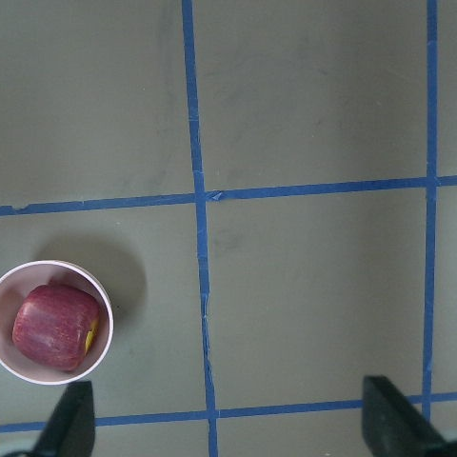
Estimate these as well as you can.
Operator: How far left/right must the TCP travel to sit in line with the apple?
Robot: 13.3 cm left
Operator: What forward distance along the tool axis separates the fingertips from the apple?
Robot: Roughly 22.5 cm
